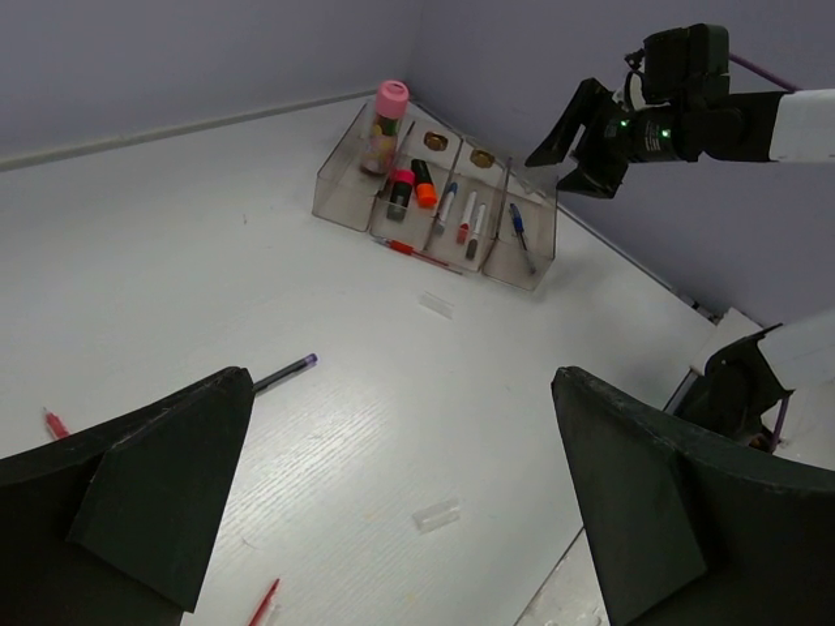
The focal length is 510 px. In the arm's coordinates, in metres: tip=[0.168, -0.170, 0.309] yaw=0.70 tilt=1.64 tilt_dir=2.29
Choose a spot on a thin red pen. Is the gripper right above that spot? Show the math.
Thin red pen: pixel (262, 607)
Going straight down, the gripper lands at: (302, 623)
Gap right in the picture ≈ -0.030 m
Gap up in the picture ≈ 0.008 m
Picture right, in the arm's axes = (cos(yaw), sin(yaw)) = (cos(0.70), sin(0.70)) = (0.765, 0.644)
Picture up, in the arm's axes = (-sin(yaw), cos(yaw)) = (-0.644, 0.765)
Move = gap right × picture right + gap up × picture up = -0.030 × (0.765, 0.644) + 0.008 × (-0.644, 0.765) = (-0.028, -0.013) m
Goal = tip + move = (0.168, -0.170) + (-0.028, -0.013) = (0.140, -0.183) m
Length of the move = √((-0.028)² + (-0.013)²) = 0.031 m
Lined up (within 0.02 m)? 0.031 ≥ 0.02, so no
